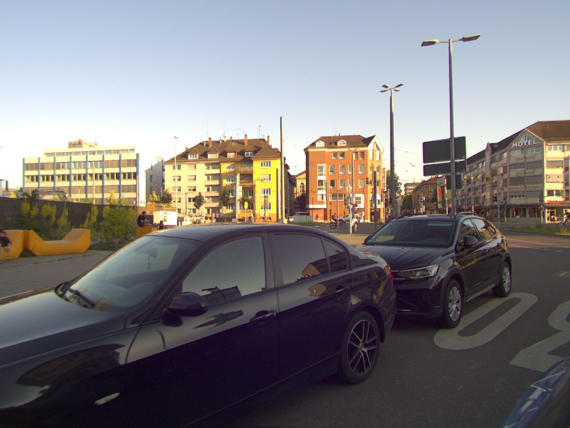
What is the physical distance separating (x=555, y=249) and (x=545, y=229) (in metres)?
13.5

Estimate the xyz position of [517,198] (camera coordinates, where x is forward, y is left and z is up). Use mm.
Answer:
(82224, -50905, 3396)

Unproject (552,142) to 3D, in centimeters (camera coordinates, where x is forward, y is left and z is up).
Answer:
(8015, -5692, 1465)

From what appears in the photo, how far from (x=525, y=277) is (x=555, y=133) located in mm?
88461

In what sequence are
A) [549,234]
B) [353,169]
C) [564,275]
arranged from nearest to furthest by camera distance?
[564,275] < [549,234] < [353,169]

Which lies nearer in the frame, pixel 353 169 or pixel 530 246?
pixel 530 246

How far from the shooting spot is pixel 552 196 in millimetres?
77813

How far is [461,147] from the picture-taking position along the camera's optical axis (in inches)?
620

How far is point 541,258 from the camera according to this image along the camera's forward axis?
12531 mm

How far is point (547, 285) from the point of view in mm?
7570

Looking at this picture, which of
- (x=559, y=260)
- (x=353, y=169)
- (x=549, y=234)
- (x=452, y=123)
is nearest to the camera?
(x=559, y=260)

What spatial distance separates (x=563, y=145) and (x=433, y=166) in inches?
3217

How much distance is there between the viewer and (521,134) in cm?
8129

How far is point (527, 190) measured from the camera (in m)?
80.4

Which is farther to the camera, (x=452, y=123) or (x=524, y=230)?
(x=524, y=230)

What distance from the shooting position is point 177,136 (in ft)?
127

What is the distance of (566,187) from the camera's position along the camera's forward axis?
255ft

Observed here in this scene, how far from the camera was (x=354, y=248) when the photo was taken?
4.08 meters

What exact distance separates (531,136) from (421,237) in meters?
90.2

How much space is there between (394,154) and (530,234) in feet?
49.3

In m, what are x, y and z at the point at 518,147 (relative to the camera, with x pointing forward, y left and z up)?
(82.54, -51.40, 14.29)

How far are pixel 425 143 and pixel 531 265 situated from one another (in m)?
7.62

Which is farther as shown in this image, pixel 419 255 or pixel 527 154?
pixel 527 154
